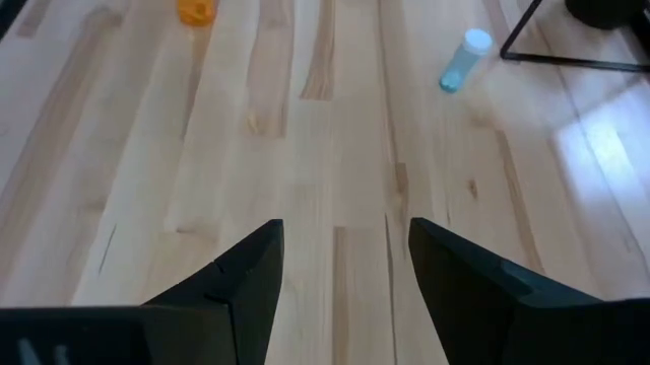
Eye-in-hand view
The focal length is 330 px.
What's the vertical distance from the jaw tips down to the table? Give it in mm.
The tool tip's height over the table is 148 mm.

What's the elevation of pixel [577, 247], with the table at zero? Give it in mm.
Pixel [577, 247] is 0 mm above the table.

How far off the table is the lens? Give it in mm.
The camera is 252 mm above the table.

